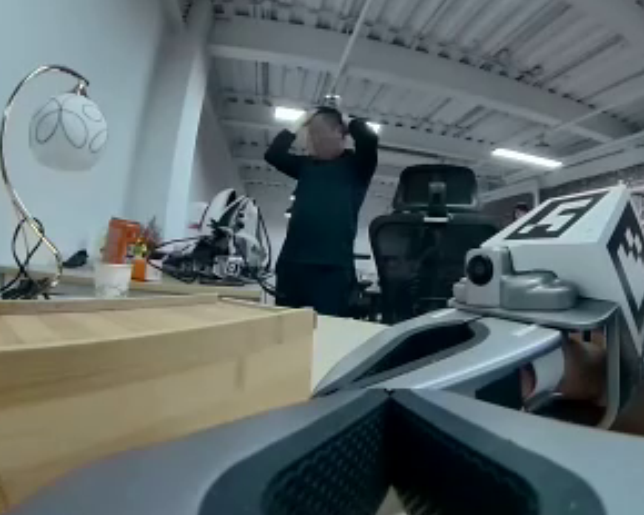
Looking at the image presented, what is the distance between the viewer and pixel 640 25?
160.0cm

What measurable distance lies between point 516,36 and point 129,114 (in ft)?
11.565

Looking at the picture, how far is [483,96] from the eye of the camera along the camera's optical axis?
3181 mm

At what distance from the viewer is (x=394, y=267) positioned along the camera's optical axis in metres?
1.304

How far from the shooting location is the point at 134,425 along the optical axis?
154 millimetres

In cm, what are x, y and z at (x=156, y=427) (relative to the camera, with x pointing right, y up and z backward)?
(-8.9, -8.9, -16.4)

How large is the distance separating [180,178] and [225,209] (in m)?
1.270

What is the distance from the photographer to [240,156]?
4960 millimetres

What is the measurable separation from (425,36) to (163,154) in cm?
274.3

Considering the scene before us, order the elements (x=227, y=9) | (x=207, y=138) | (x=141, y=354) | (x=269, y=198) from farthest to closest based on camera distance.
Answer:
(x=269, y=198), (x=207, y=138), (x=227, y=9), (x=141, y=354)

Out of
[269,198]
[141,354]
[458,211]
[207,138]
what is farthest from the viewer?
[269,198]

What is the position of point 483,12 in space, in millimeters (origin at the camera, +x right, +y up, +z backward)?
(1428, 2294, -2409)

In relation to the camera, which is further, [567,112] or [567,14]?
[567,112]

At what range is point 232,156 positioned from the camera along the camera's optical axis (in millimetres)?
5014

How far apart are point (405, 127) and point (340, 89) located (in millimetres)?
1192

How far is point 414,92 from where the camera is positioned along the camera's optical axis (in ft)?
12.183

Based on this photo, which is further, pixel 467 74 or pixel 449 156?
pixel 449 156

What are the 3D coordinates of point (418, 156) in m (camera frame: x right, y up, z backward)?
(1.430, 1.526, -4.731)

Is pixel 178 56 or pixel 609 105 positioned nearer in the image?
pixel 178 56

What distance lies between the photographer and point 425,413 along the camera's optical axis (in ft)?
0.280

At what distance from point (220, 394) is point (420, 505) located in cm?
14.6

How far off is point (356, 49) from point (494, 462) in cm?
375.7

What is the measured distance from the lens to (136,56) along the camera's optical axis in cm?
208.9
